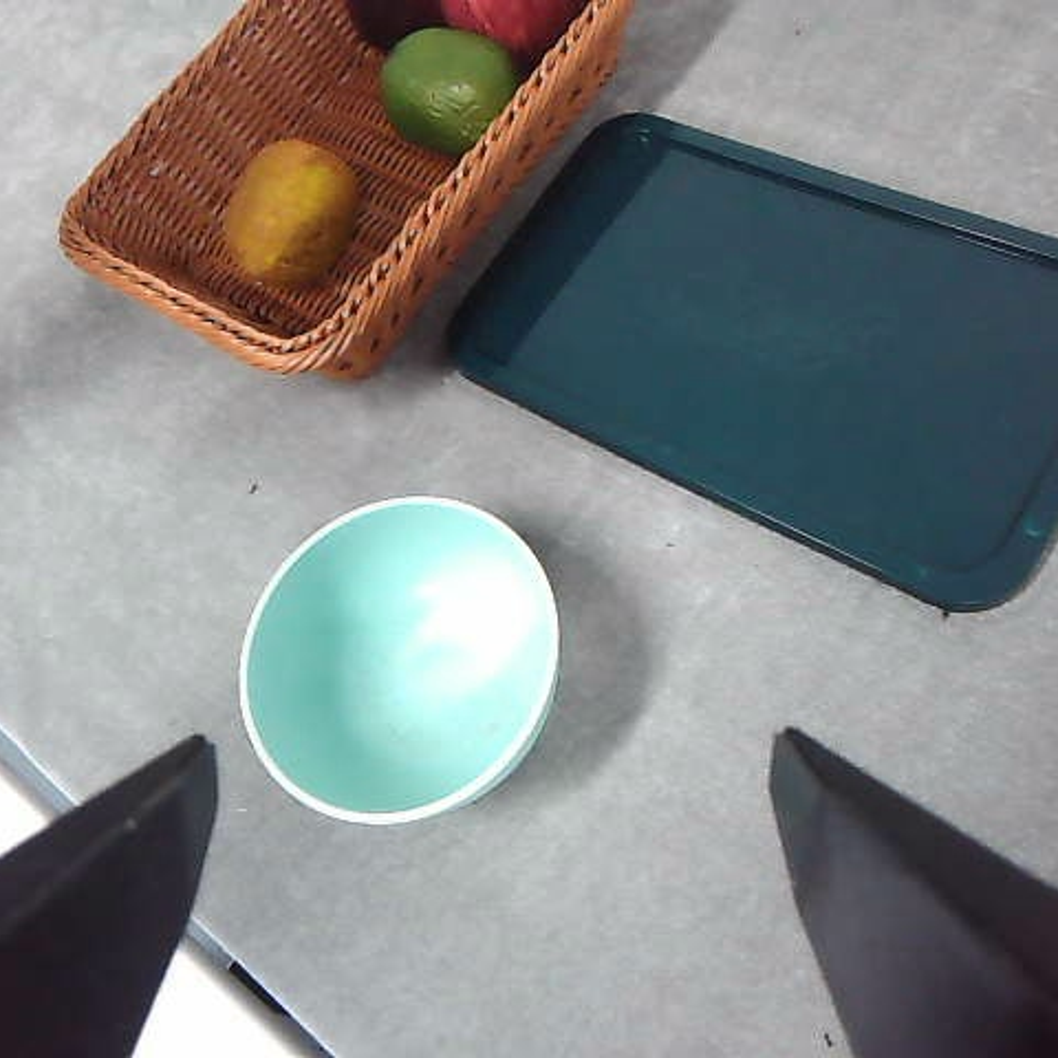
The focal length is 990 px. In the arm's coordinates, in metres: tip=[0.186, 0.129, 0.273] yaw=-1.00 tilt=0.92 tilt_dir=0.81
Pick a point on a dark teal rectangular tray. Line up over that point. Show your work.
Dark teal rectangular tray: at (807, 353)
Spot straight below the gripper: (715, 970)
Offset right in the picture ≈ 0.064 m
Offset up in the picture ≈ 0.232 m
Picture right, in the arm's axes = (cos(yaw), sin(yaw)) = (cos(-1.00), sin(-1.00)) = (0.540, -0.841)
Picture up, in the arm's axes = (-sin(yaw), cos(yaw)) = (0.841, 0.540)
Move = offset right × picture right + offset up × picture up = 0.064 × (0.540, -0.841) + 0.232 × (0.841, 0.540) = (0.230, 0.071) m
Target = tip + move = (0.186, 0.129) + (0.230, 0.071) = (0.416, 0.200) m
Length of the move = √(0.230² + 0.071²) = 0.241 m
Lined up to begin with (within 0.02 m)? 0.241 ≥ 0.02, so no
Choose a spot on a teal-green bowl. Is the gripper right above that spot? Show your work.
Teal-green bowl: at (402, 660)
Spot straight below the gripper: (715, 970)
Offset right in the picture ≈ -0.113 m
Offset up in the picture ≈ 0.118 m
Picture right, in the arm's axes = (cos(yaw), sin(yaw)) = (cos(-1.00), sin(-1.00)) = (0.540, -0.841)
Picture up, in the arm's axes = (-sin(yaw), cos(yaw)) = (0.841, 0.540)
Move = offset right × picture right + offset up × picture up = -0.113 × (0.540, -0.841) + 0.118 × (0.841, 0.540) = (0.038, 0.159) m
Target = tip + move = (0.186, 0.129) + (0.038, 0.159) = (0.224, 0.288) m
Length of the move = √(0.038² + 0.159²) = 0.163 m
Lined up (within 0.02 m)? 0.163 ≥ 0.02, so no
